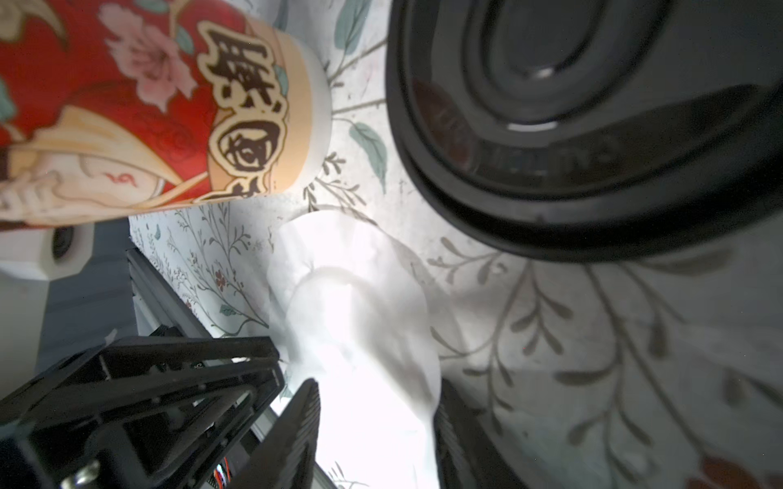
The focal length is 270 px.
Operator check: the black lid at pixel (588, 121) left or right of TCP? -> right
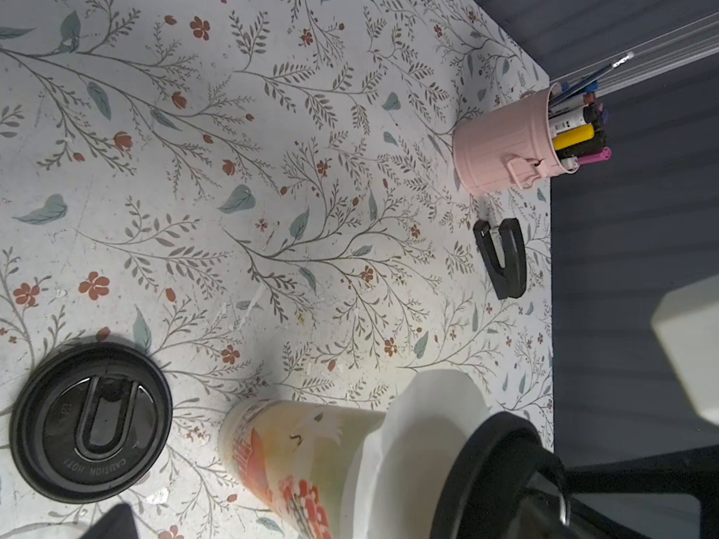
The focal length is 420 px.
Operator check: the black round plastic lid at pixel (92, 418) left or right of TCP? -> left
